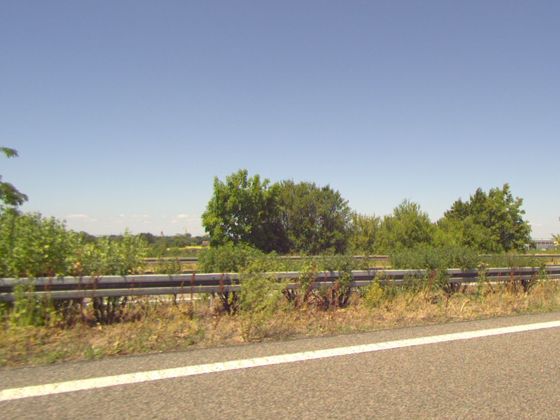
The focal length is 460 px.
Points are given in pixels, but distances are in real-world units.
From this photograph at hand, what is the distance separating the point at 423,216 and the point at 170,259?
115 ft

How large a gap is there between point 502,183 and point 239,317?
45791 millimetres

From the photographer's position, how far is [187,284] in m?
7.53

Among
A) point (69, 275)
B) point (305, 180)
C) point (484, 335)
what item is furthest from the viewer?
point (305, 180)

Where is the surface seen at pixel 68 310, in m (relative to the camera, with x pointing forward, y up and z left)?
(7.35, -1.46, 3.15)

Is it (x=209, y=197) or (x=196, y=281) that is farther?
(x=209, y=197)

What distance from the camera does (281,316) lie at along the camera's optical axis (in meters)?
7.41

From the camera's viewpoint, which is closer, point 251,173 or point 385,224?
point 251,173

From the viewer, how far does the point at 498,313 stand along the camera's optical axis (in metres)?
7.85

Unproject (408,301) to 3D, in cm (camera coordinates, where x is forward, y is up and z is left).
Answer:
(782, -154, -224)

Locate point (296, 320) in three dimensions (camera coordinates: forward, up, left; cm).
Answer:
(716, -165, -27)

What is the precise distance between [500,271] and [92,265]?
28.4ft

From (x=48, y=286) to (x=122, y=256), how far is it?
3.40 ft

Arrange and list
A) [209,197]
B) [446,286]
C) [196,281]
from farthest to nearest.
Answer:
[209,197] > [446,286] > [196,281]

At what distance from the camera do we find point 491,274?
10.3 m

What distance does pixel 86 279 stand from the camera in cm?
687

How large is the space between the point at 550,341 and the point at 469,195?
4355cm

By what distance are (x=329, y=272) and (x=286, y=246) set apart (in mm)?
25719

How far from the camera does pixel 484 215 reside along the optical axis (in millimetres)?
43299

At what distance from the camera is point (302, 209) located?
35355 millimetres

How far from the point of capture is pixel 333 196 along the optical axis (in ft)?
122

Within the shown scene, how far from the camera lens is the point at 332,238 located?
3556cm

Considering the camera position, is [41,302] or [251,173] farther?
[251,173]
